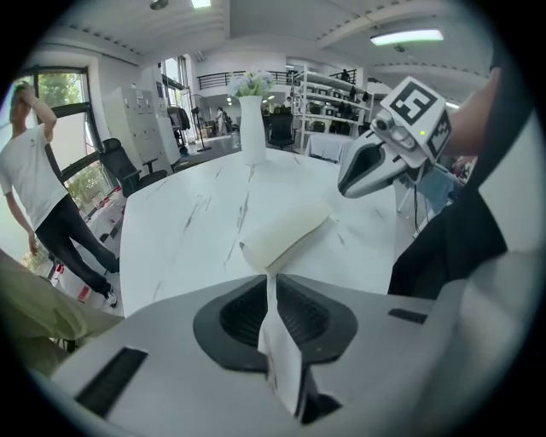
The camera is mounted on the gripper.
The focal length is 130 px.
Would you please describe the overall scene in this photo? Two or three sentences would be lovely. The photo is a wide, fisheye view of a bright indoor workspace, with a large white table in the middle and a gripper holding something pale and thin in the foreground. Another handheld gripper device is at the right, and a person in a white top and dark trousers stands by the windows at the left. Shelves, lockers and chairs can be seen in the background.
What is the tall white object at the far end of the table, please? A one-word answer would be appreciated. Vase
From where this photo was taken, how far away is pixel (321, 101) in cm? 233.2
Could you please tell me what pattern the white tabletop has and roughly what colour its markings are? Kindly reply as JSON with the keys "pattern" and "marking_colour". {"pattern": "marble-like veins", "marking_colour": "grey"}
dist the point at pixel (286, 230) to pixel (321, 101) in cm? 364.5
